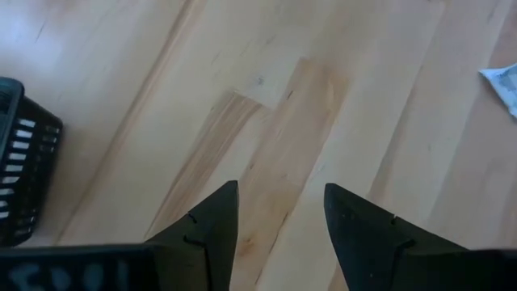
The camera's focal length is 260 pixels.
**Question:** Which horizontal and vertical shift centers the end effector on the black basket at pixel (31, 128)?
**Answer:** left by 6.0 inches and up by 0.5 inches

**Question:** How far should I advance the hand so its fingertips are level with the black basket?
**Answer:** 2.2 inches

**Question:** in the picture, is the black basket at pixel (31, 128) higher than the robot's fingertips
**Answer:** yes

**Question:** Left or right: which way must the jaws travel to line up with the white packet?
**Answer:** right

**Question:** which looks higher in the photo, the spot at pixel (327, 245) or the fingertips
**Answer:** the fingertips

